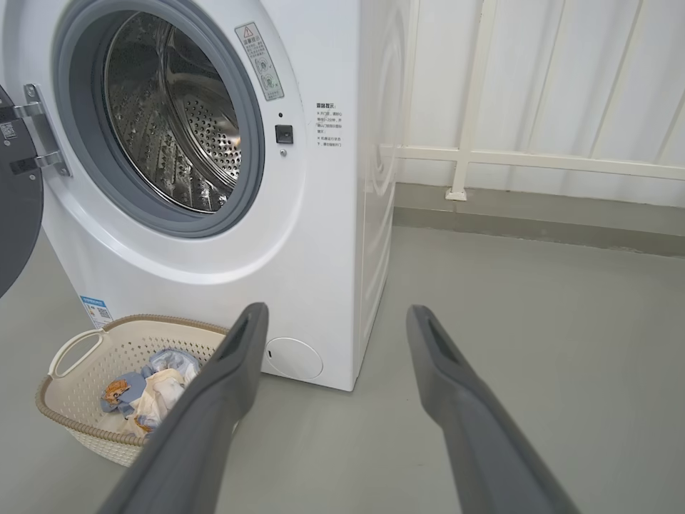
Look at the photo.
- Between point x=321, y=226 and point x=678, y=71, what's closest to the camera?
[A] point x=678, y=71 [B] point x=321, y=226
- B
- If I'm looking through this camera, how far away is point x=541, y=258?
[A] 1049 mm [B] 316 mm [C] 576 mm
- A
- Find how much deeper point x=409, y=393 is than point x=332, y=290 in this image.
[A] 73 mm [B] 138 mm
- B
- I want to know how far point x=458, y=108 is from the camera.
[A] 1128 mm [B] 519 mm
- A
